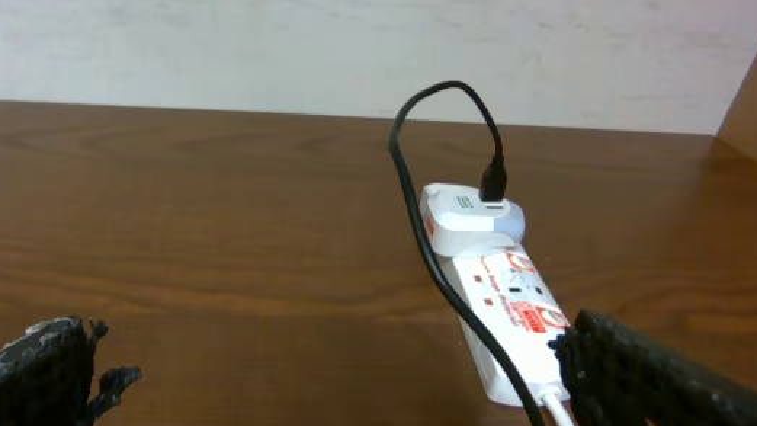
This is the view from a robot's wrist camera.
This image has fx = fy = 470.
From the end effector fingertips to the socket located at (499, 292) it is 25 centimeters.
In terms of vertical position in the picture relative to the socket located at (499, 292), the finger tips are further down.
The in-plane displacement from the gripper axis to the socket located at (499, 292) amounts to 12 centimeters to the right and 12 centimeters down.
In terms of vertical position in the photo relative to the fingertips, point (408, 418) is further down.
